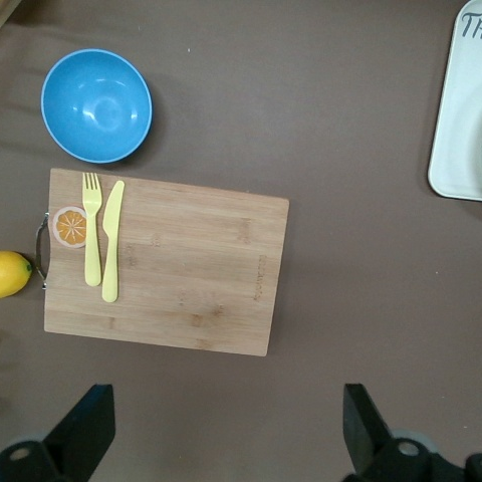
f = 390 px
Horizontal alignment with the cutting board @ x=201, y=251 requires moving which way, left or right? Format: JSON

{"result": "left"}

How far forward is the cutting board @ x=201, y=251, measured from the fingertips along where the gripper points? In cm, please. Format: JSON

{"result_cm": 39.0}

